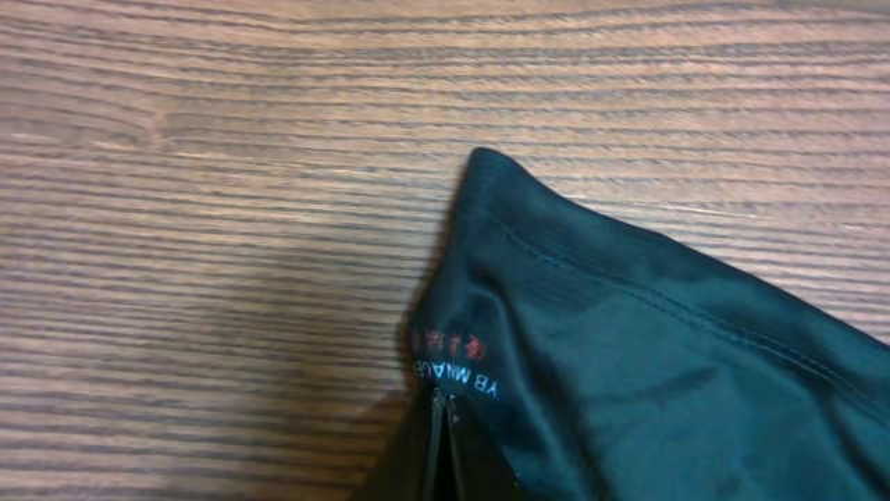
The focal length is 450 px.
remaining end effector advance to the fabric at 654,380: 19 millimetres
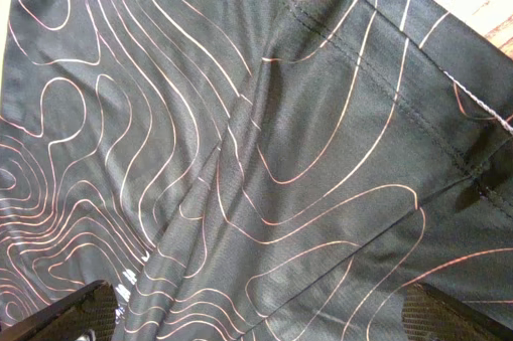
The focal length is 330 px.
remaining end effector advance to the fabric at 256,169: 85 millimetres
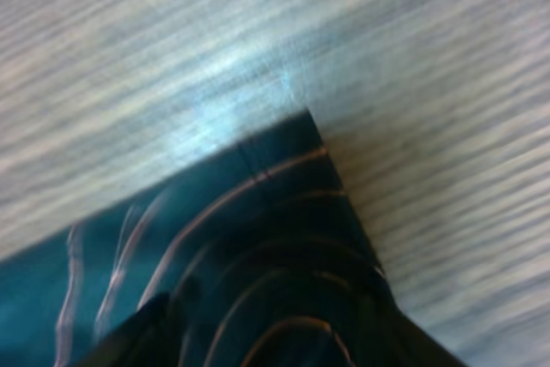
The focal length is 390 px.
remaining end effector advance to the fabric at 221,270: 16 millimetres
